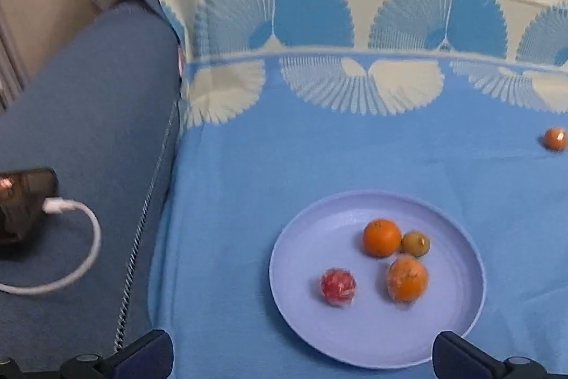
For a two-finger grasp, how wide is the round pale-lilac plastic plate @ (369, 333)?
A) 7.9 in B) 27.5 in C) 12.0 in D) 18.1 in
A
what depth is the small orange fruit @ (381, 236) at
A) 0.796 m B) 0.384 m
B
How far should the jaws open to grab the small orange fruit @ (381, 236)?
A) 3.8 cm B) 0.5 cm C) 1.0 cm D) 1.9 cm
A
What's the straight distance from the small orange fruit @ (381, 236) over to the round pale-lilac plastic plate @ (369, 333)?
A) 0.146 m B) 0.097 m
B
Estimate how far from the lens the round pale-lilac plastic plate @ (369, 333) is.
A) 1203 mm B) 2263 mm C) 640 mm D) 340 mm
D
